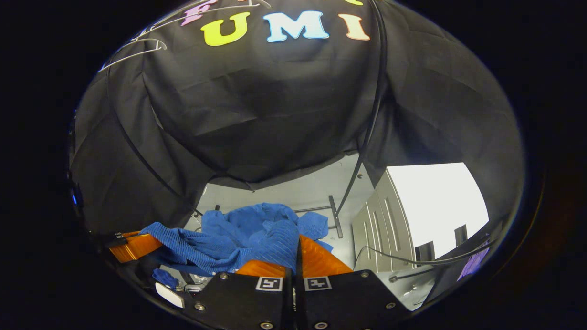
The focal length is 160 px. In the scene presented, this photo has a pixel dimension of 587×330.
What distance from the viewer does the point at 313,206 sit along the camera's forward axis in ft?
3.217

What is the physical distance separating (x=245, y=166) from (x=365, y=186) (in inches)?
35.24

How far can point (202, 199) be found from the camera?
1.056 metres

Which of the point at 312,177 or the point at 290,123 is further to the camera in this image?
the point at 312,177

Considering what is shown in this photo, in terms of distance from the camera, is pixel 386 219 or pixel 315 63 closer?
pixel 386 219

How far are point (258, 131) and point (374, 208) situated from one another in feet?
2.518

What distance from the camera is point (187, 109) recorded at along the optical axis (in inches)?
28.19

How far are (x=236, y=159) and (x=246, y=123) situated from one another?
0.310m

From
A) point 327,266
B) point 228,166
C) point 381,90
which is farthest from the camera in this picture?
point 228,166

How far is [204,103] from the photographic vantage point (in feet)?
2.354

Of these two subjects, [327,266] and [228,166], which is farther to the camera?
[228,166]

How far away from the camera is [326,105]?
0.828 meters

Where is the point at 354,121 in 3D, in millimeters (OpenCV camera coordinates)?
(421, -341, 962)

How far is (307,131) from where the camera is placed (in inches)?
36.97

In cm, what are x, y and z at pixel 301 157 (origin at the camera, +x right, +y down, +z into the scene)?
(5.6, -6.4, 108.7)

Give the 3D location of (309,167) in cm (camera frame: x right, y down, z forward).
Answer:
(12.4, 1.9, 118.0)

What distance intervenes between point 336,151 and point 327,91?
53.2cm

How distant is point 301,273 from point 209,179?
1.235 metres

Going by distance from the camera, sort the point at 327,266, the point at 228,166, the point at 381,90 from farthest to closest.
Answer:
the point at 228,166
the point at 381,90
the point at 327,266

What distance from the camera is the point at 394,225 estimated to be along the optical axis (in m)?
0.350

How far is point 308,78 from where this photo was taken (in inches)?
27.47

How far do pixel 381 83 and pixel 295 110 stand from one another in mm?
597

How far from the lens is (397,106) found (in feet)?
2.442
